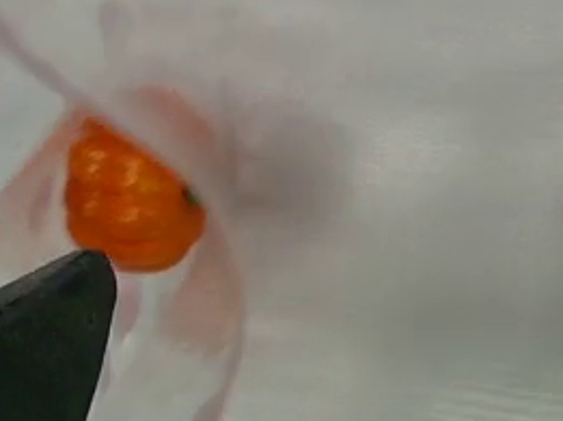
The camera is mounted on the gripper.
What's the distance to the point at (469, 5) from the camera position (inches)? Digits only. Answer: 14.4
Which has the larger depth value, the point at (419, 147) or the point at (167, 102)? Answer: point at (167, 102)
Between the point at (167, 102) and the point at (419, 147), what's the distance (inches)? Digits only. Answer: 5.9
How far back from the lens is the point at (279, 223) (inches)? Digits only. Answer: 16.7
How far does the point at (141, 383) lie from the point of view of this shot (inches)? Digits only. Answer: 18.6
